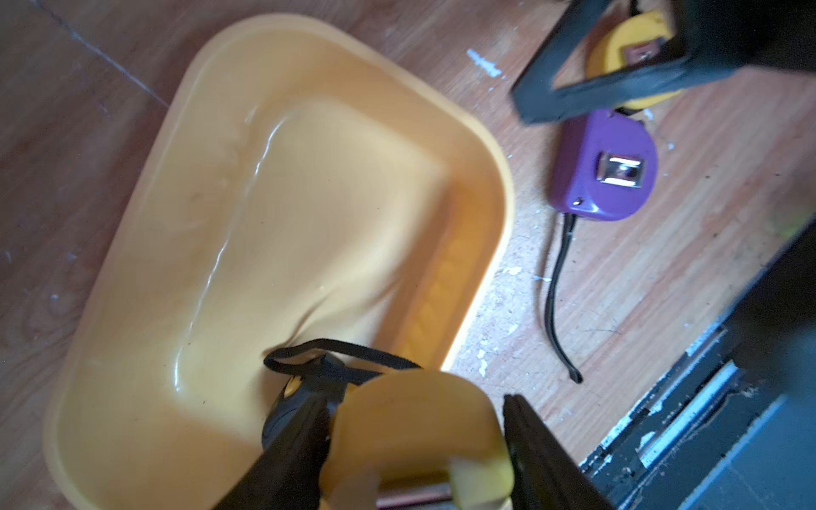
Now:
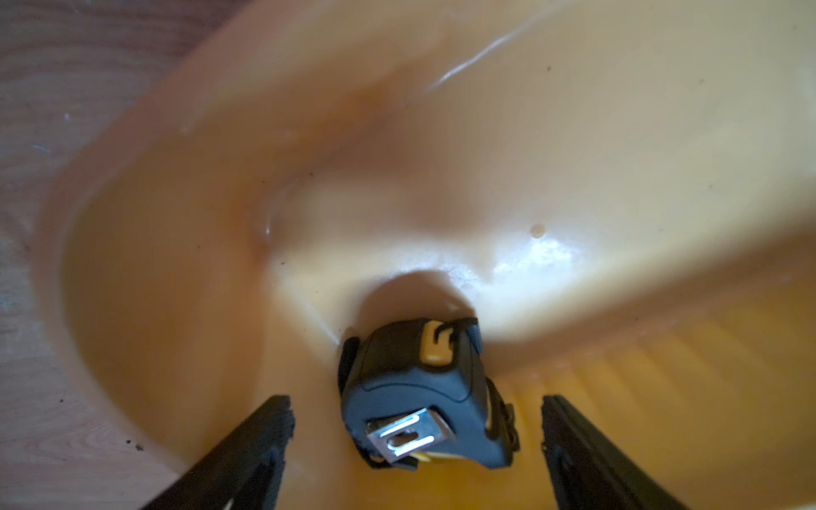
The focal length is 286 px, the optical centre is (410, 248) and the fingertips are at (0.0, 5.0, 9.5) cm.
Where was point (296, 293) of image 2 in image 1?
[220, 415]
